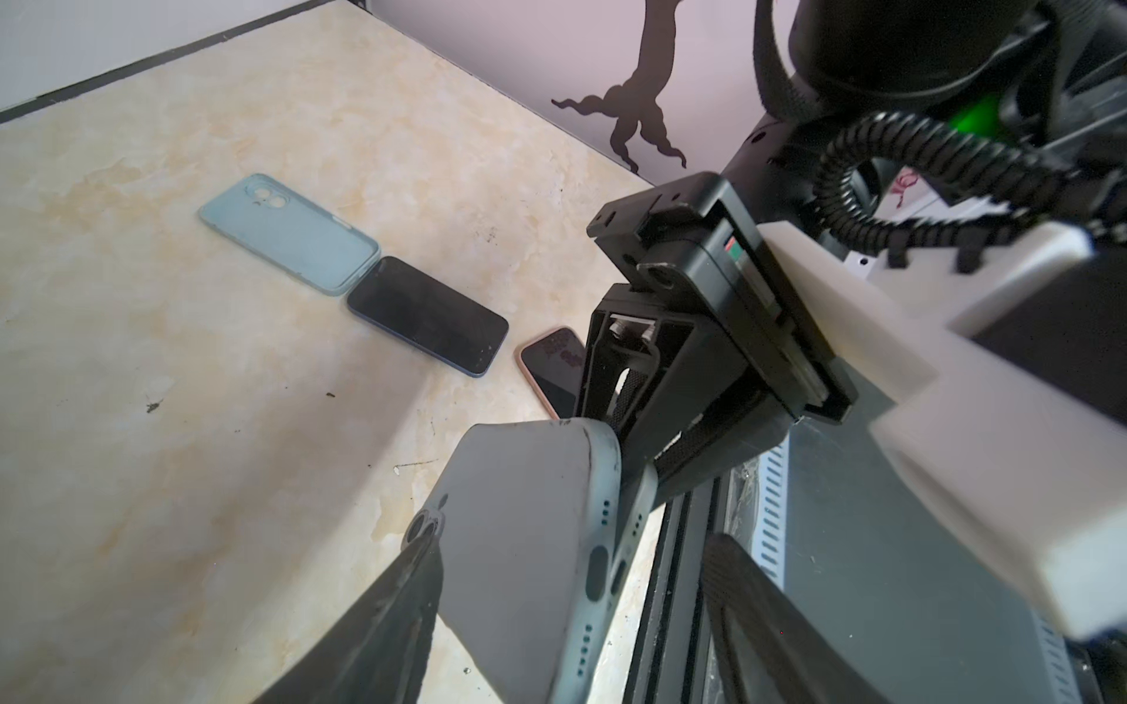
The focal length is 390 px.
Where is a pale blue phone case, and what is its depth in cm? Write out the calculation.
Location: (260, 213)
Edges: (224, 192), (363, 274)
Size in pixels = √((363 - 224)² + (274 - 192)²) = 161 px
Real size ≈ 15.8 cm
Depth = focal length × real size / size in pixels = 390 × 15.8 / 161 = 38.3 cm
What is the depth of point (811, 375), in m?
0.134
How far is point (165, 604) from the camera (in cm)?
24.8
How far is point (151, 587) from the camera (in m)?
0.250
